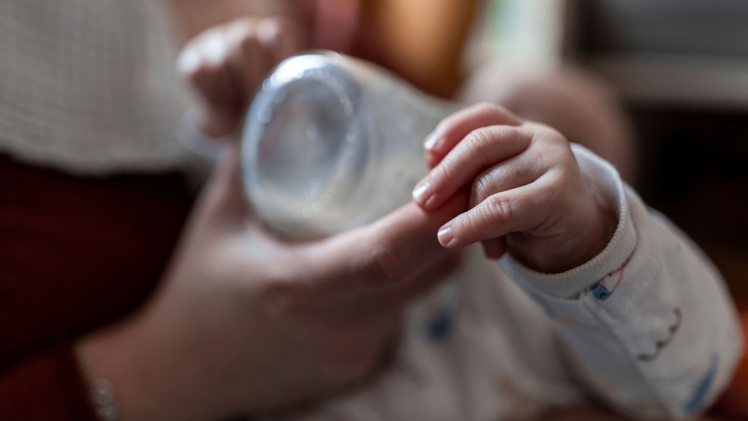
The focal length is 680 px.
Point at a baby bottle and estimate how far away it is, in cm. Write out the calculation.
Position in the image: (334, 145)
Edges: (247, 193), (425, 94)
Apparent size = √((425 - 247)² + (193 - 94)²) = 204 px
True size ≈ 6.6 cm
Depth = focal length × true size / apparent size = 680 × 6.6 / 204 = 22.0 cm
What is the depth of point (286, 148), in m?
0.228
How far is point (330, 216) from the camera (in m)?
0.217
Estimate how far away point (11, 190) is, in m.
0.236
